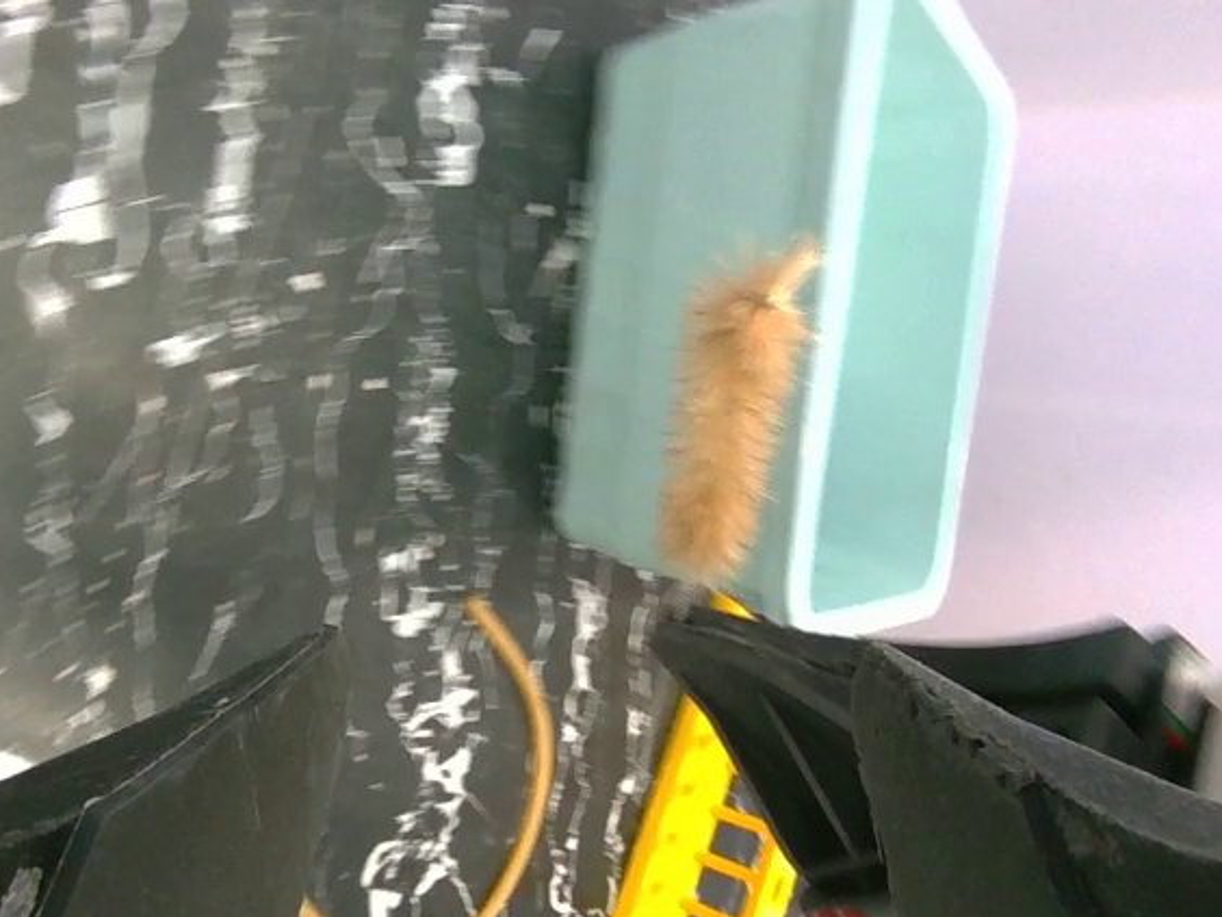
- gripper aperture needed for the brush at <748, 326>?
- 2.2 centimeters
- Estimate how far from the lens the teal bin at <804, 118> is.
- 37.1 centimeters
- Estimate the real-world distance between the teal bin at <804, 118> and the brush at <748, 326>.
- 23.3 centimeters
